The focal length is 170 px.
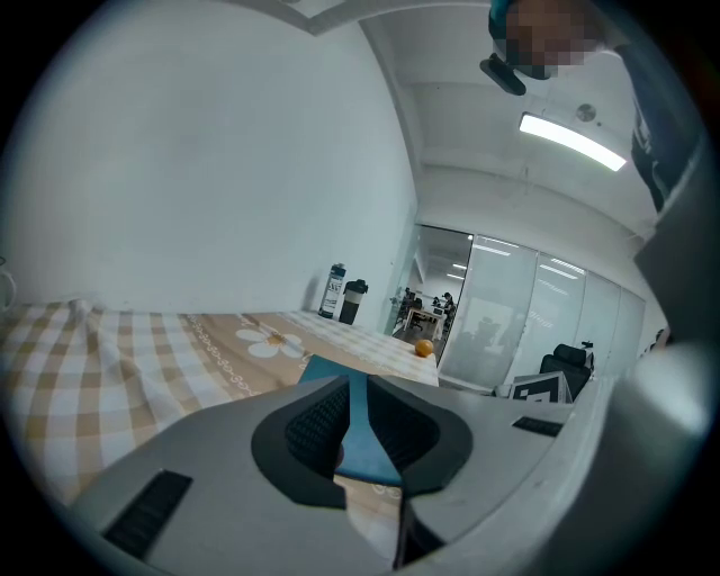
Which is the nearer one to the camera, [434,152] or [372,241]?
[372,241]

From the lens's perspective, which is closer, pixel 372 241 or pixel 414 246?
pixel 372 241

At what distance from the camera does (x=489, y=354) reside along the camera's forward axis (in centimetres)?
243.7

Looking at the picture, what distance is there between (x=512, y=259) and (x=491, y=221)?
0.763m

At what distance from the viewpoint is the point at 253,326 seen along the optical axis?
0.415 meters

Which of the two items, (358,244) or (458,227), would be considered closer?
(358,244)

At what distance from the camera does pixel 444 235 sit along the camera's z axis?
2.987 m

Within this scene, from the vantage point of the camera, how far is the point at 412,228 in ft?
8.083

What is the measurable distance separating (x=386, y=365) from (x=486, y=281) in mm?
2931

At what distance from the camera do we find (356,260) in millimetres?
1119

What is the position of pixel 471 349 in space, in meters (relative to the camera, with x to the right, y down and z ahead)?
(1.947, 1.125, 2.552)

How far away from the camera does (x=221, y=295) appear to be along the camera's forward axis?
0.408 metres

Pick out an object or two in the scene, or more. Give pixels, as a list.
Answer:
- notebook (321, 367)

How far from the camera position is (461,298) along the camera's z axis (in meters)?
2.644

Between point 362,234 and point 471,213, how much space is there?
2504 millimetres

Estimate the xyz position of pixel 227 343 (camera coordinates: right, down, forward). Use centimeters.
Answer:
(-28.3, 12.4, 29.4)

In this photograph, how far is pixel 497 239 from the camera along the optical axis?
235.4cm

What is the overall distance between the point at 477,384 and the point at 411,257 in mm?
2652
